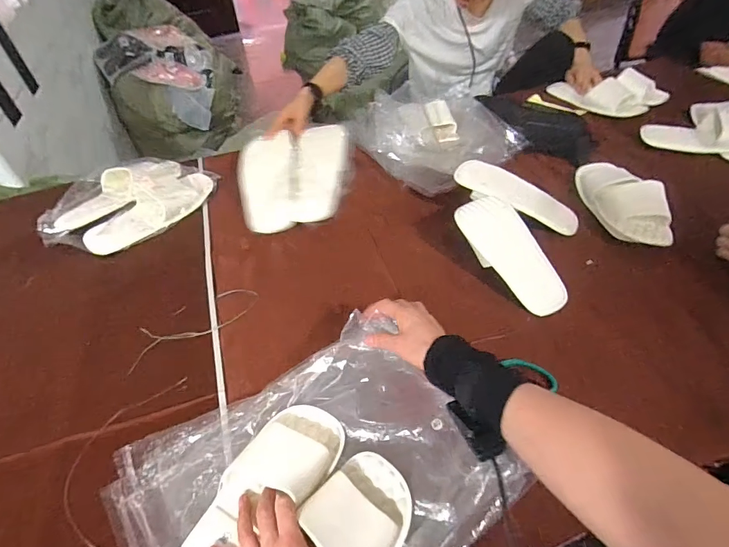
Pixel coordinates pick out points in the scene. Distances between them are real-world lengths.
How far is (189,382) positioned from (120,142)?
7.099 feet

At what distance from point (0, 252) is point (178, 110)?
1.477 meters

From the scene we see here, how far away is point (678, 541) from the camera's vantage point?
24.5 centimetres

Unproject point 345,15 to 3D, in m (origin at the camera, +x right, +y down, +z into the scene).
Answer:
(-0.120, -1.603, 2.505)

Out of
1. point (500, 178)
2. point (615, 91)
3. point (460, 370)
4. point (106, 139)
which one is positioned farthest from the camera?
point (106, 139)

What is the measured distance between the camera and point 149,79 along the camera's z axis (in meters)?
2.008

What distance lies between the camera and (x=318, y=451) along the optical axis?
0.462 m

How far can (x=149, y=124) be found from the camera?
207.5cm

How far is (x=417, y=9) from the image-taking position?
3.596 feet

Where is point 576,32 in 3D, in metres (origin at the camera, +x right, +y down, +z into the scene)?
(0.619, -0.705, 1.176)

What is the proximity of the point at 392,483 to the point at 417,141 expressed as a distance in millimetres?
754

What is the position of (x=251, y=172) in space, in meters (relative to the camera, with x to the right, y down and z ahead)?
(-0.234, -0.209, 0.837)

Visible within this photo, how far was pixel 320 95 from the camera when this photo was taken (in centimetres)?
98.7

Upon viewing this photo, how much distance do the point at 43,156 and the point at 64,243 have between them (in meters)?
0.802

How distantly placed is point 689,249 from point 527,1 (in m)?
0.910

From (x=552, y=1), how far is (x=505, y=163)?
67.4 centimetres

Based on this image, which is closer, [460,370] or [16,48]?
[460,370]

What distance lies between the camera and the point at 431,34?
1147mm

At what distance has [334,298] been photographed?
0.670 meters

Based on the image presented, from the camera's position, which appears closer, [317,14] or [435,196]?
[435,196]

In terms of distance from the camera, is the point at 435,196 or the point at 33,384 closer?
the point at 33,384

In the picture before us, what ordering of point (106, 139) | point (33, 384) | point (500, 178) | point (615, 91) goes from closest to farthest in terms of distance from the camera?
point (33, 384), point (500, 178), point (615, 91), point (106, 139)

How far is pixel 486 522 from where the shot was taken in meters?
0.422
